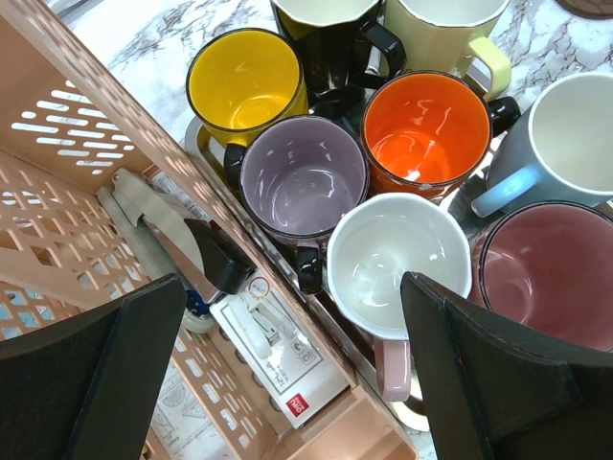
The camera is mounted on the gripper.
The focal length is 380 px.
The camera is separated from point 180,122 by 0.371 metres.
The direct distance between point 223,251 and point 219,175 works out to 0.098 metres.
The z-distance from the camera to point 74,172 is 0.284 metres.
